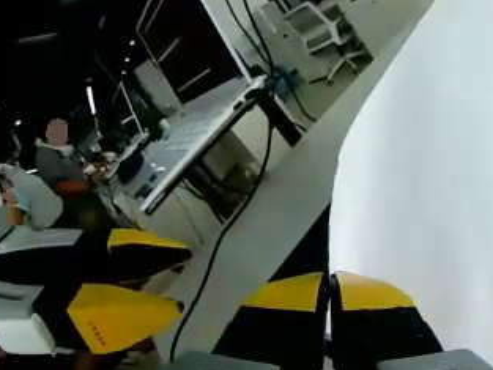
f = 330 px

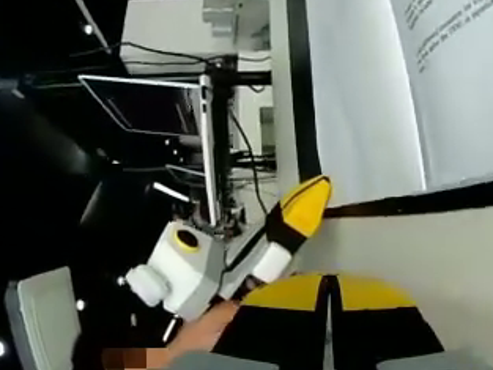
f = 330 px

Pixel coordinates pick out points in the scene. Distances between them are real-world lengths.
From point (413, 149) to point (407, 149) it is 0.7 cm.
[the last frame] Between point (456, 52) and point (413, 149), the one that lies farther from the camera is point (413, 149).
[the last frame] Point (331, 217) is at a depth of 32.1 cm.
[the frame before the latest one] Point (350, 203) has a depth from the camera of 12.8 cm.
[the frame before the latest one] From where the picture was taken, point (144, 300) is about 13.3 cm away.
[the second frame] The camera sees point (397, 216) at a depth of 18.8 cm.
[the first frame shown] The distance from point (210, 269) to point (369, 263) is 34.6 cm.
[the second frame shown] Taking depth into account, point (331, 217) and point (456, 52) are 23.3 cm apart.
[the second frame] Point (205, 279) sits 27.5 cm from the camera.
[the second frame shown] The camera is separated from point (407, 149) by 15.9 cm.
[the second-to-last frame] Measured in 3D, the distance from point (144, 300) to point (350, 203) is 9.6 cm.
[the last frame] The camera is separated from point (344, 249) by 29.0 cm.
